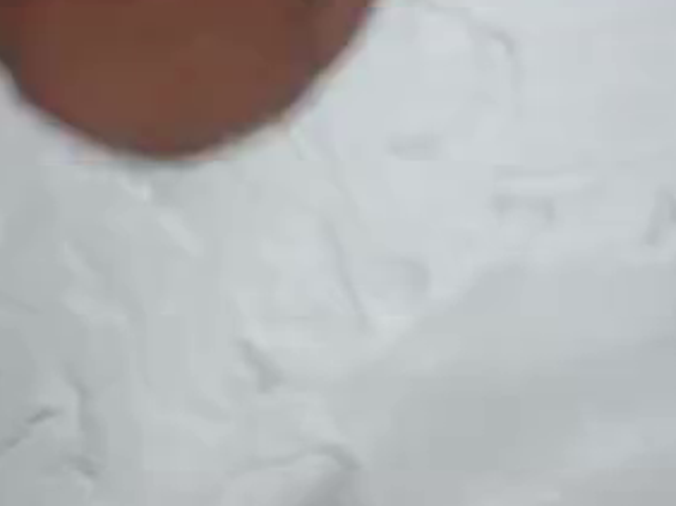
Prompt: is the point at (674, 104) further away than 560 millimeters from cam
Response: nope

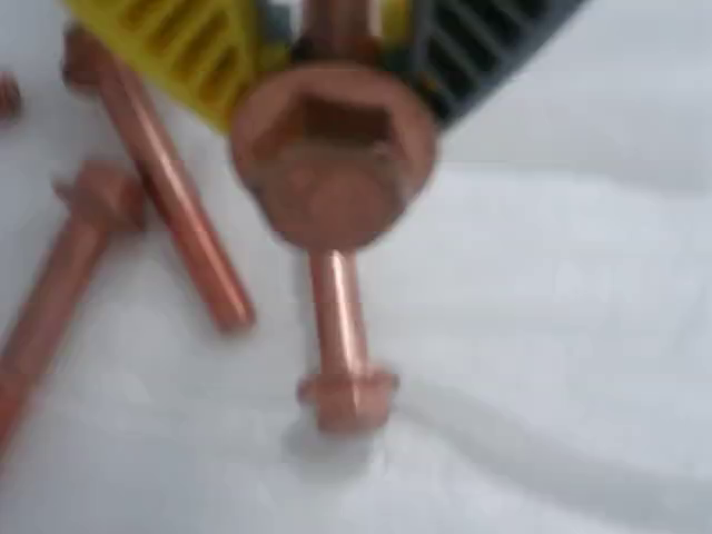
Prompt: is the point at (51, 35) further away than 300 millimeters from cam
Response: nope

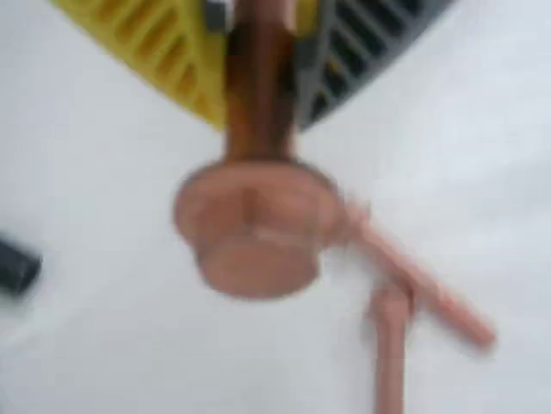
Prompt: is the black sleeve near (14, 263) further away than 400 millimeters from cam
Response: nope

